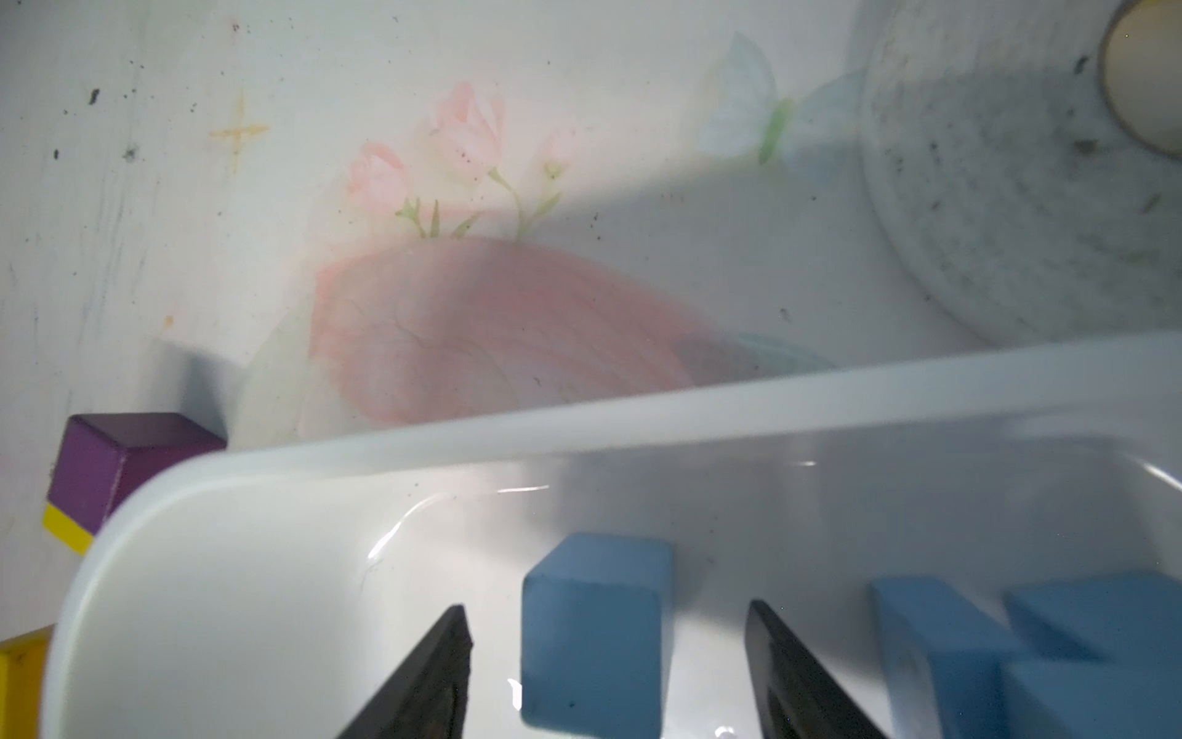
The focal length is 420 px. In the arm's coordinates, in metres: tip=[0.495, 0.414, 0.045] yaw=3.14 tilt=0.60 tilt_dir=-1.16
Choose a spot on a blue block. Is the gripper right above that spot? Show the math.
Blue block: pixel (595, 634)
Where the gripper would land: (600, 621)
Gap right in the picture ≈ 0.003 m
Gap up in the picture ≈ 0.003 m
Picture right, in the arm's axes = (cos(yaw), sin(yaw)) = (cos(3.14), sin(3.14)) = (-1.000, 0.002)
Picture up, in the arm's axes = (-sin(yaw), cos(yaw)) = (-0.002, -1.000)
Move = gap right × picture right + gap up × picture up = 0.003 × (-1.000, 0.002) + 0.003 × (-0.002, -1.000) = (-0.003, -0.003) m
Goal = tip + move = (0.495, 0.414) + (-0.003, -0.003) = (0.492, 0.411) m
Distance to move = √((-0.003)² + (-0.003)²) = 0.004 m
Lined up (within 0.02 m)? 0.004 < 0.02, so yes
